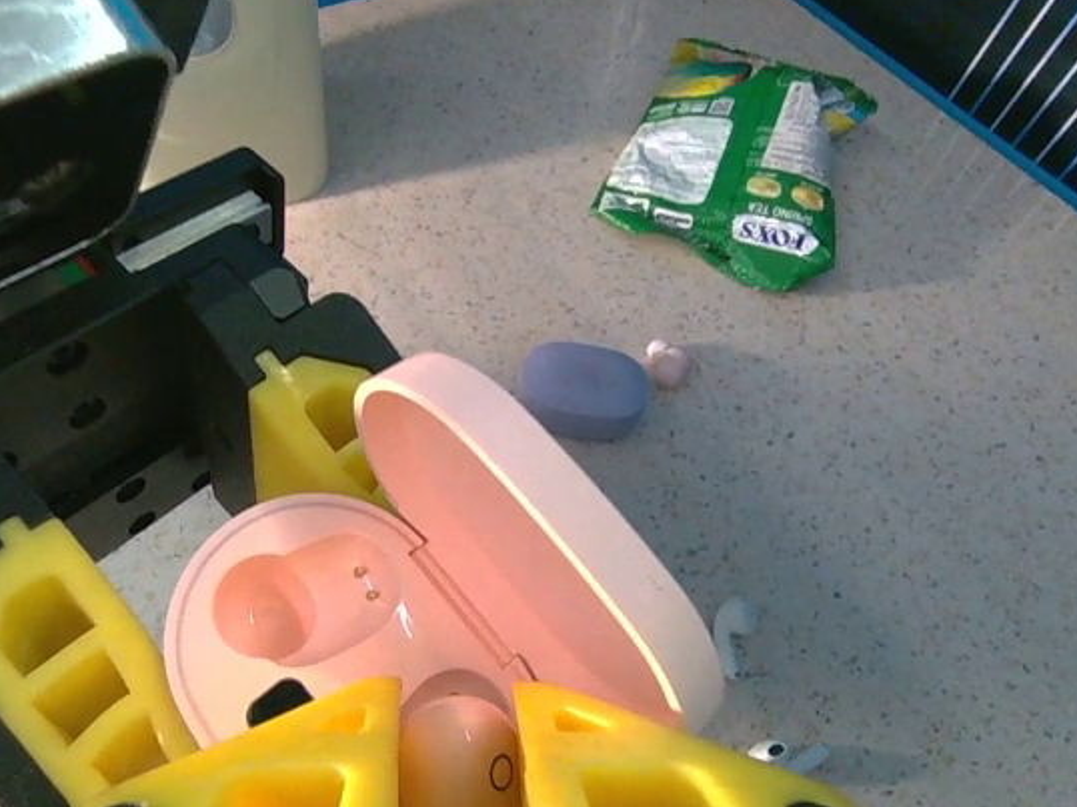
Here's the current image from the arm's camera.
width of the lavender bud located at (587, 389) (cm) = 6
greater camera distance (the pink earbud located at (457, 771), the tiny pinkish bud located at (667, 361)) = tiny pinkish bud
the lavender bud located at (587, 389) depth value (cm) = 35
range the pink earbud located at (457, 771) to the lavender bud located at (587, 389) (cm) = 28
